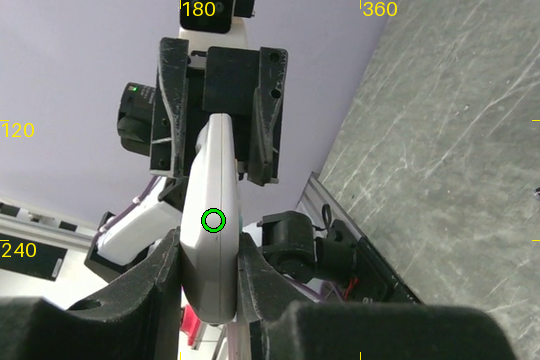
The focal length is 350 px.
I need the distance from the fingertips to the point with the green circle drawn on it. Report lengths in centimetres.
3.2 cm
